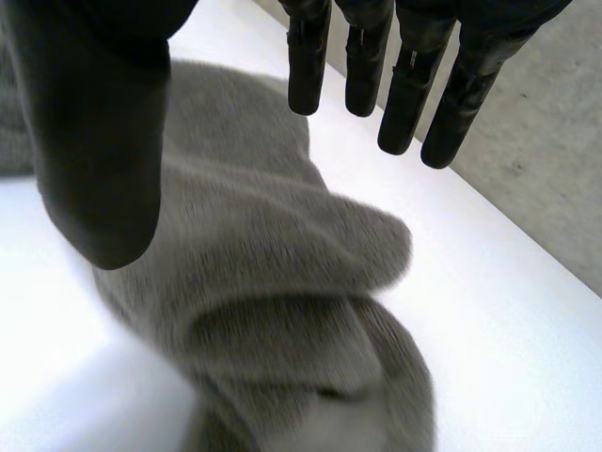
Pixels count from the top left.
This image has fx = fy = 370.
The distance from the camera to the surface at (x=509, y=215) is 66.0 cm.
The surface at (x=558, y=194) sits 60.9 cm from the camera.
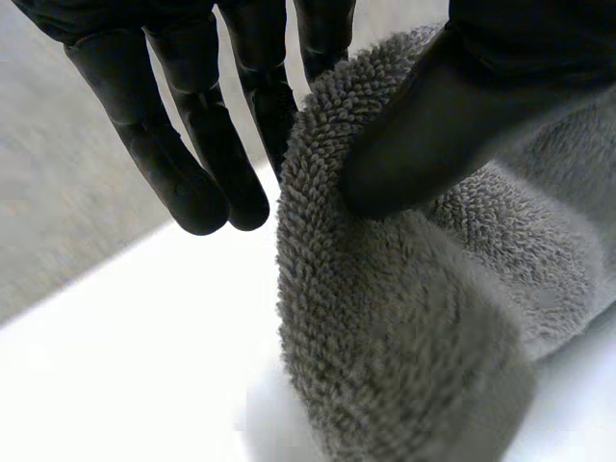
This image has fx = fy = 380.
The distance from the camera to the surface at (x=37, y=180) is 57.2 cm.
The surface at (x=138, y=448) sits 26.8 cm from the camera.
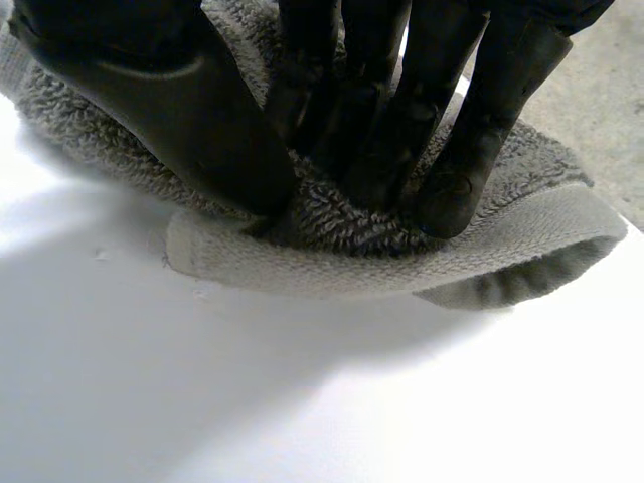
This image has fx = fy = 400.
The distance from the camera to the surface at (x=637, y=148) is 51.1 cm.
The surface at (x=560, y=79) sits 52.9 cm from the camera.
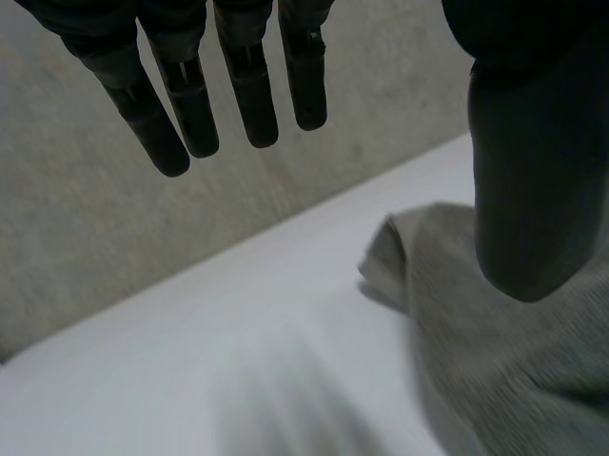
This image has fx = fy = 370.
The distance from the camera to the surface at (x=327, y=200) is 80.1 cm.
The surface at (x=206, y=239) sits 73.4 cm from the camera.
